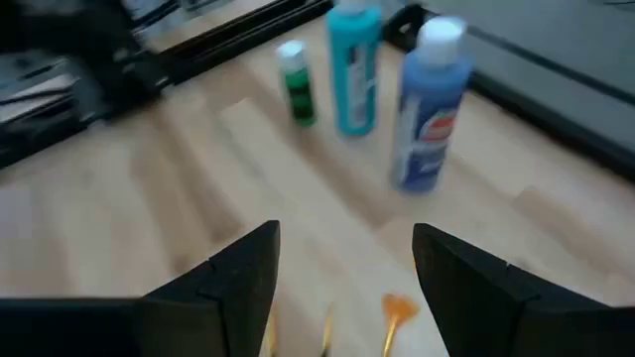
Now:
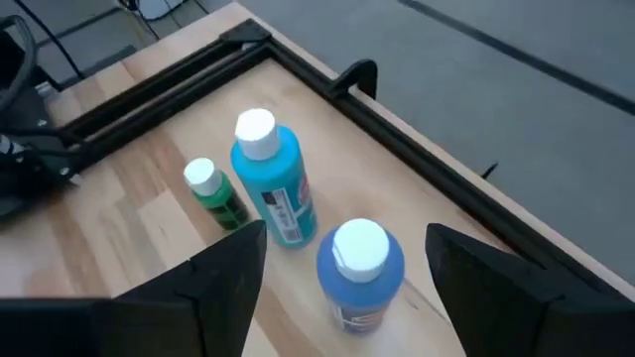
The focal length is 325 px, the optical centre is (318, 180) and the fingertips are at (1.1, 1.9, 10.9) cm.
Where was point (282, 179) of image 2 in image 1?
[366, 35]
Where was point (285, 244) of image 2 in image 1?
[349, 131]
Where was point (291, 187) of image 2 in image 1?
[370, 47]
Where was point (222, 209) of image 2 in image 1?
[300, 92]
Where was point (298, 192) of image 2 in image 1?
[373, 57]
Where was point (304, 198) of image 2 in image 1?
[375, 70]
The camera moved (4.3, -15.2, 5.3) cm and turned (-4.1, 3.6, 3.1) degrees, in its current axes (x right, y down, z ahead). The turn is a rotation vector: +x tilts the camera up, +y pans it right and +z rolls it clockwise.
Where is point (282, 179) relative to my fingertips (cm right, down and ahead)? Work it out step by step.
Match in image 1: (366, 35)
Lens distortion: small
Corrected for the turn = (366, 35) rotated by (4.1, -3.6, -3.1) degrees = (338, 5)
Shift in y = 5 - 179 = -174 px
Pixels from centre = 5 - 180 = -175 px
Depth = (focal length × move down - pixels from centre × move ahead) / shift = (325 × (-15.2) - (-175) × 5.3) / (-174) = (-4940 - (-927.5)) / (-174) = -4012.5 / (-174) = 23.1 cm
Right of the camera = (x - centre x) × depth / focal length = (282 - 318) × 23.1 / 325 = -2.6 cm
Down from the camera = (y - centre y) × depth / focal length = (179 - 180) × 23.1 / 325 = -0.1 cm
From the fingertips = (right, down, depth) - fingertips = (-2.6, -0.1, 23.1) - (1.1, 1.9, 10.9) = (-3.7, -2.0, 12.2) cm
If I closed now, would that point be between the fingertips? no
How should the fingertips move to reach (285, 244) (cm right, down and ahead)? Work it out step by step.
Match in image 1: (349, 131)
Lens distortion: small
Corrected for the turn = (349, 131) rotated by (4.1, -3.6, -3.1) degrees = (325, 106)
Shift in y = 106 - 244 = -138 px
Pixels from centre = 106 - 180 = -74 px
Depth = (focal length × move down - pixels from centre × move ahead) / shift = (325 × (-15.2) - (-74) × 5.3) / (-138) = (-4940 - (-392.2)) / (-138) = -4547.8 / (-138) = 33.0 cm
Right of the camera = (x - centre x) × depth / focal length = (285 - 318) × 33.0 / 325 = -3.4 cm
Down from the camera = (y - centre y) × depth / focal length = (244 - 180) × 33.0 / 325 = 6.5 cm
From the fingertips = (right, down, depth) - fingertips = (-3.4, 6.5, 33.0) - (1.1, 1.9, 10.9) = (-4.5, 4.6, 22.1) cm
If I closed now, would that point be between the fingertips? no
